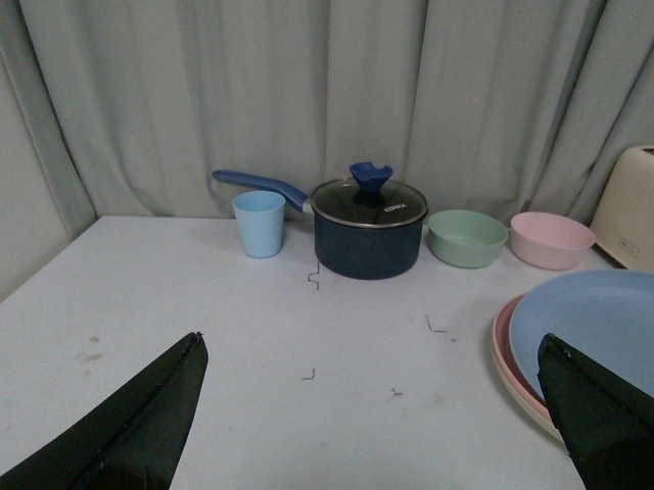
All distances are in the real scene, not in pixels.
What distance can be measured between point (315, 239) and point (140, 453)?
0.53 m

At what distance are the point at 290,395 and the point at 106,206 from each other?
0.52 m

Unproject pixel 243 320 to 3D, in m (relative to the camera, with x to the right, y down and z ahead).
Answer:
(-0.102, 0.084, 0.500)

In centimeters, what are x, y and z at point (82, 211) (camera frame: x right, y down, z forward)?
(-40.9, -6.6, 67.7)

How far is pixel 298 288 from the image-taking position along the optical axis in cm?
55.8

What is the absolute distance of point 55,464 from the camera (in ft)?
0.20

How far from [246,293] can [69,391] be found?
22.3 centimetres

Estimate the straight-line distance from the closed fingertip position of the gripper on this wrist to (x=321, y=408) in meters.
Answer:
0.32

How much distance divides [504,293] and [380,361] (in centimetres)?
22.4

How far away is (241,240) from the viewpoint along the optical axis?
66.3 cm

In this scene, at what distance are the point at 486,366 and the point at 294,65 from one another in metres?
0.46

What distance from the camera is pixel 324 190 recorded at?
607 millimetres

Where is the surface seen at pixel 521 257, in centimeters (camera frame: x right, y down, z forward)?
(29.9, 1.0, 62.5)

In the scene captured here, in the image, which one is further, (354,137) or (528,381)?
(354,137)

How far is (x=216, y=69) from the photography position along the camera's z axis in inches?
22.39

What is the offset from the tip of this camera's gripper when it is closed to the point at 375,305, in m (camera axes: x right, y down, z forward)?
(0.054, 0.049, 0.425)

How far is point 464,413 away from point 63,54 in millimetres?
665

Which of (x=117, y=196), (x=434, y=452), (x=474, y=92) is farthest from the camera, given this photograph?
(x=117, y=196)

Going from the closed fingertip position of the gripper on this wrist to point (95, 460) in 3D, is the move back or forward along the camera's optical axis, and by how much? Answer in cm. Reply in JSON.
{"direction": "back", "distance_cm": 4.0}

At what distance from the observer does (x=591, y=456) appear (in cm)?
8.3

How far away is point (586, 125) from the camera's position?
0.59 meters

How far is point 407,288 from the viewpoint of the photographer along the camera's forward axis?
562 millimetres

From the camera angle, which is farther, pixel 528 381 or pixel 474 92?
pixel 474 92

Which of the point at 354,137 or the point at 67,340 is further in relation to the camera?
the point at 354,137

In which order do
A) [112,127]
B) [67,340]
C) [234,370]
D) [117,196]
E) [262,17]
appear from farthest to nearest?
[117,196], [112,127], [262,17], [67,340], [234,370]

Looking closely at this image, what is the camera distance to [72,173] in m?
0.65

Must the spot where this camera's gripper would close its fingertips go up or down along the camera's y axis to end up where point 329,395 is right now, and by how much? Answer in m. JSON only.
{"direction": "down", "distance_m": 0.122}
